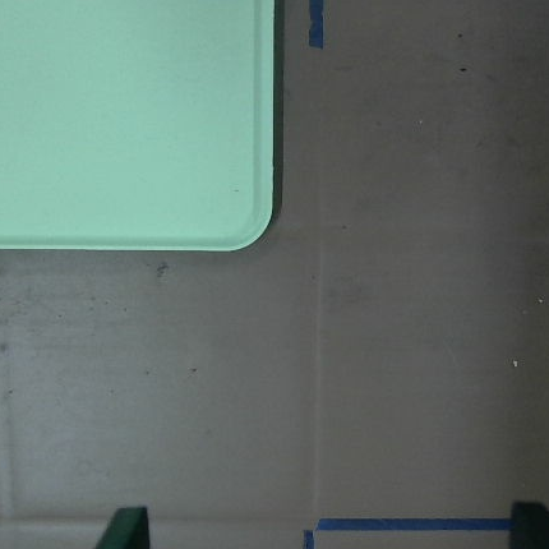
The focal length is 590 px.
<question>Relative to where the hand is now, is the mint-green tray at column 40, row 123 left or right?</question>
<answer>Left</answer>
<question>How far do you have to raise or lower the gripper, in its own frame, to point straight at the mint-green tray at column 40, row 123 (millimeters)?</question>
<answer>Up by 163 millimeters</answer>
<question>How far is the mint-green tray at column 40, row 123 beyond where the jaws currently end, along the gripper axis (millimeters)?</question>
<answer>289 millimeters</answer>
